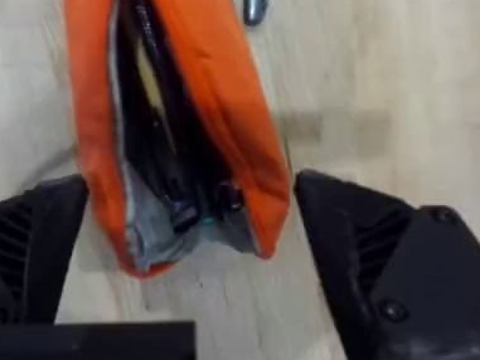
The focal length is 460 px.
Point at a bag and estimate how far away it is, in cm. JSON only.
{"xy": [184, 166], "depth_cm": 26.6}
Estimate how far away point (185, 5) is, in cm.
20.1
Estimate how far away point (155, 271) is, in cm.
25.6
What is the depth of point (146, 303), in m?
0.31
